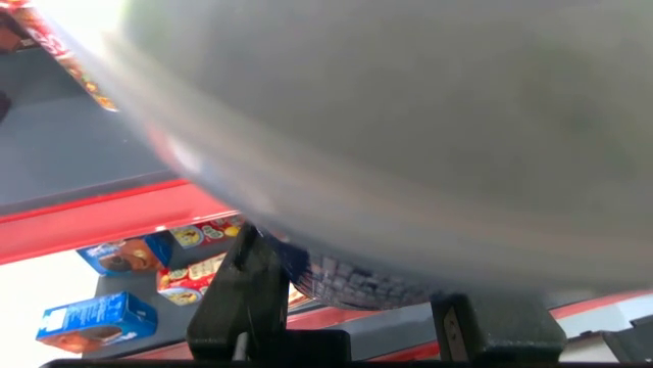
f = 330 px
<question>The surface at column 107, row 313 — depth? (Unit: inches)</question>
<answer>20.1 inches</answer>
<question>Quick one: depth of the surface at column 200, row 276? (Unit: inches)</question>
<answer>22.6 inches</answer>
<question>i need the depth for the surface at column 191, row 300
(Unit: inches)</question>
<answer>24.3 inches</answer>
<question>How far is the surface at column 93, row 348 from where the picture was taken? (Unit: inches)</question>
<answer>21.6 inches</answer>
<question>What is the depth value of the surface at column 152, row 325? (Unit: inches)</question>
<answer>22.8 inches</answer>
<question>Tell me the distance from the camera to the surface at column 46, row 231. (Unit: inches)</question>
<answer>9.7 inches</answer>
